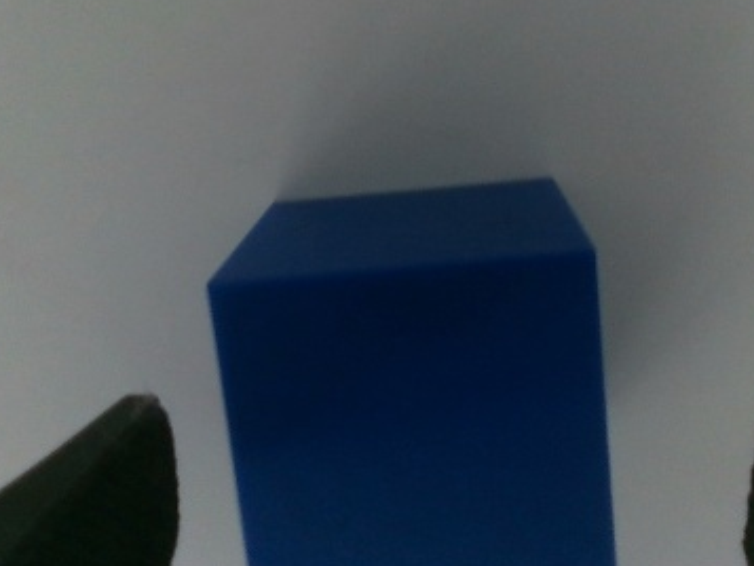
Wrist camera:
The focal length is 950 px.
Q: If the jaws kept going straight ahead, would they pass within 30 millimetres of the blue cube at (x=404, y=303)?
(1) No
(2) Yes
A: (2)
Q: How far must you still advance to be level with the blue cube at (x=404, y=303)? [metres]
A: 0.014 metres.
